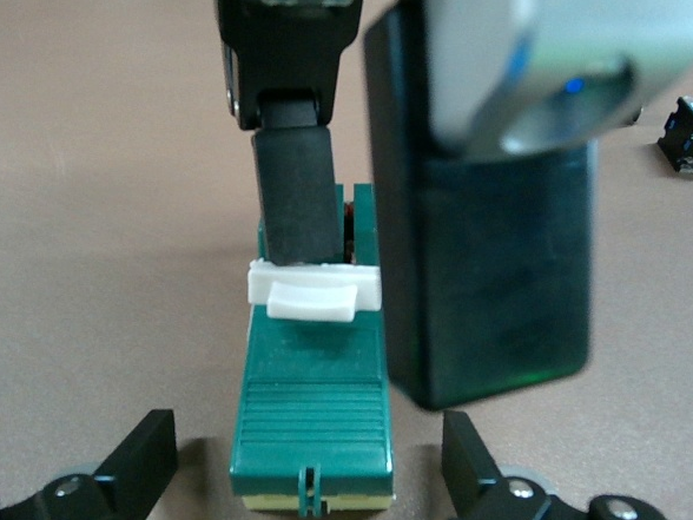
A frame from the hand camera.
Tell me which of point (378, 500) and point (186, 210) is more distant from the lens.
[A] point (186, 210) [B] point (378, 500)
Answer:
A
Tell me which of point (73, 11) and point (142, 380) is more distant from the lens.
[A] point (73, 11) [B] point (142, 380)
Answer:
A
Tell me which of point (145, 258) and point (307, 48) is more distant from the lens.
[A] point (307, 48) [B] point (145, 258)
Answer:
B
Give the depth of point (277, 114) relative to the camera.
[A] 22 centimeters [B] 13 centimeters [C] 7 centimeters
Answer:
B
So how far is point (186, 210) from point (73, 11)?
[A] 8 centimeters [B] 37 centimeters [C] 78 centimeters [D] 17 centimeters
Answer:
B
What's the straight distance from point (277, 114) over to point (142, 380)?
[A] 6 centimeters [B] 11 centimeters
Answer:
B
